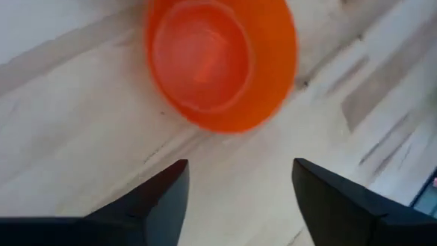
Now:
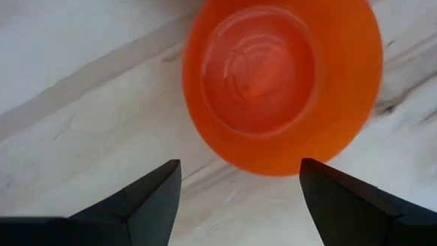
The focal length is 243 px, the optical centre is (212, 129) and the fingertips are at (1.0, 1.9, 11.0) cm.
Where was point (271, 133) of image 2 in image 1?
[221, 107]
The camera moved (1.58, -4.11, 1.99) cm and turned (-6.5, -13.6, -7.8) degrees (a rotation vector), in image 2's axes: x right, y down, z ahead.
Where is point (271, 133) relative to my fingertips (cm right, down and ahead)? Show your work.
Match in image 1: (221, 107)
Lens distortion: small
With the camera's turn undone = (221, 107) rotated by (6.5, 13.6, 7.8) degrees = (286, 83)
Shift in y = 83 - 133 = -50 px
Pixels from centre = 83 - 129 = -46 px
Depth = (focal length · move down - pixels from centre · move ahead) / shift = (243 · (-4.11) - (-46) · 1.99) / (-50) = (-998.73 - (-91.54)) / (-50) = -907.19 / (-50) = 18.1 cm
Right of the camera = (x - centre x) · depth / focal length = (271 - 212) · 18.1 / 243 = 4.4 cm
Down from the camera = (y - centre y) · depth / focal length = (133 - 129) · 18.1 / 243 = 0.3 cm
From the fingertips = (right, down, depth) - fingertips = (4.4, 0.3, 18.1) - (1.0, 1.9, 11.0) = (3.4, -1.6, 7.1) cm
Between the fingers? no
